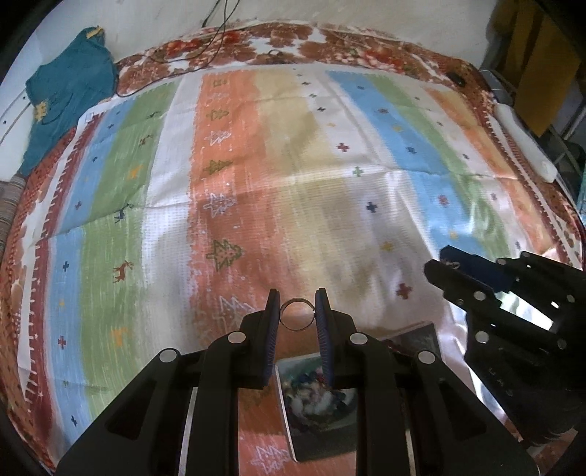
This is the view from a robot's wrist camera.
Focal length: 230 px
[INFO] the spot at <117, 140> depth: 30.7 centimetres
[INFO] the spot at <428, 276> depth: 13.2 centimetres
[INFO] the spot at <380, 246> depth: 25.9 centimetres
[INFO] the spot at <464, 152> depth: 38.7 centimetres
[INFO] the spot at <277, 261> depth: 24.4 centimetres
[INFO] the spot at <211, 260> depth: 23.4 centimetres
